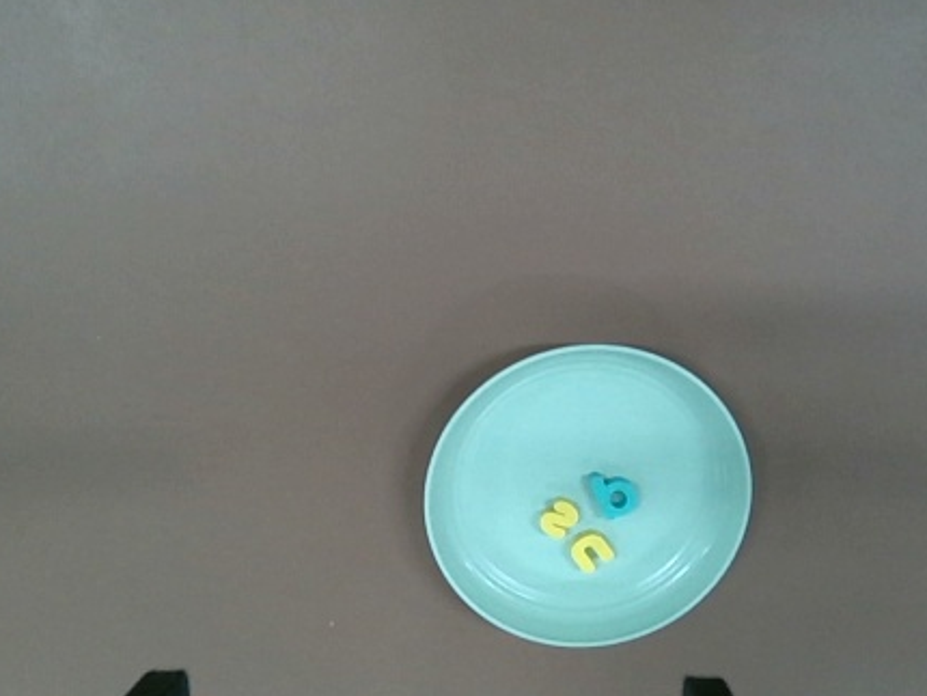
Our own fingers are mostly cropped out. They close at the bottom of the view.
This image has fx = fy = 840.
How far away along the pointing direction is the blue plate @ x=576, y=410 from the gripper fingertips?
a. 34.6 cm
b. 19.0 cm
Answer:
a
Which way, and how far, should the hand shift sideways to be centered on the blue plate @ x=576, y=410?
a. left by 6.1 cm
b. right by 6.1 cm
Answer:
b
